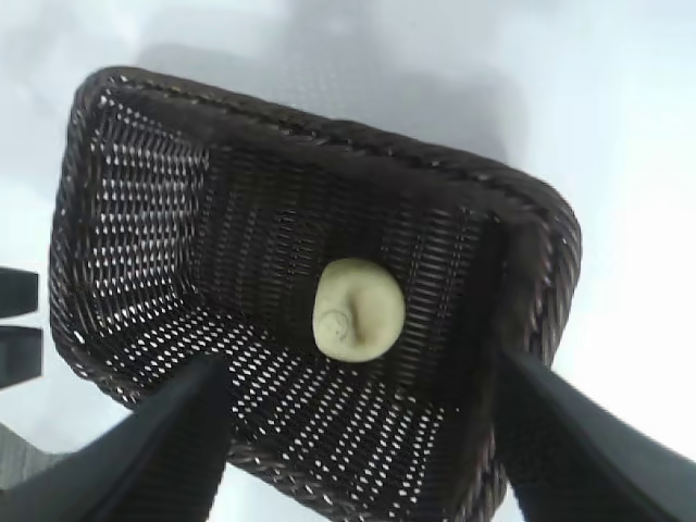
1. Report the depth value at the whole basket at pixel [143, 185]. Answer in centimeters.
35.2 cm
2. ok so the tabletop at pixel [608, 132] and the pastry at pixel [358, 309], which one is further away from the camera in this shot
the pastry
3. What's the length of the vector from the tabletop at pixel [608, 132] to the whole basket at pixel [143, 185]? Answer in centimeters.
27.1 cm
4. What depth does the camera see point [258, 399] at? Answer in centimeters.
33.1 cm
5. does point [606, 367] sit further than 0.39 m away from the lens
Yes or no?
no
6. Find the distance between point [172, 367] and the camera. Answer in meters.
0.342 m
